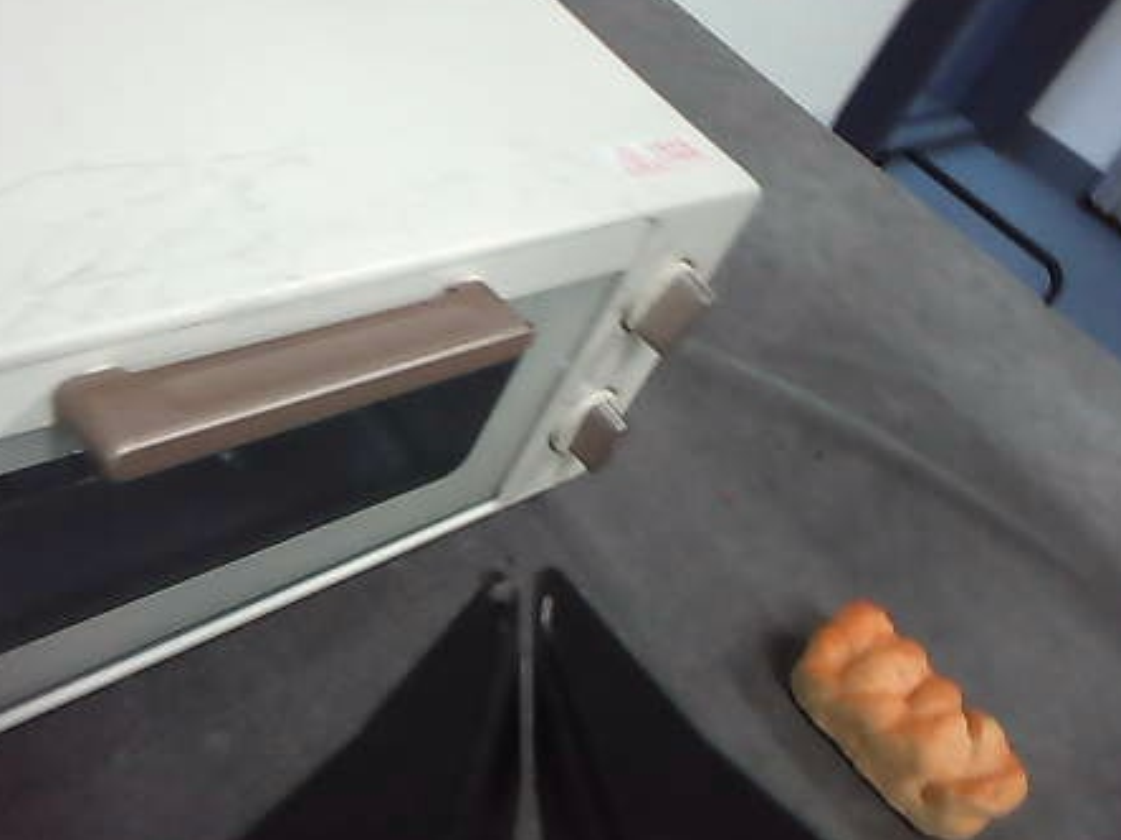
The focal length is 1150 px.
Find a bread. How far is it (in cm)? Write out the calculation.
Location: (904, 719)
Opposite edges: (859, 776), (954, 681)
Size in pixels = sqrt((954 - 859)^2 + (776 - 681)^2) = 134 px
Real size: about 6.0 cm
Depth = focal length * real size / size in pixels = 1150 * 6.0 / 134 = 51.5 cm
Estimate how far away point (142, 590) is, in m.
0.379
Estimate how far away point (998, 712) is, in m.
0.587
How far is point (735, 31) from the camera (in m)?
1.413
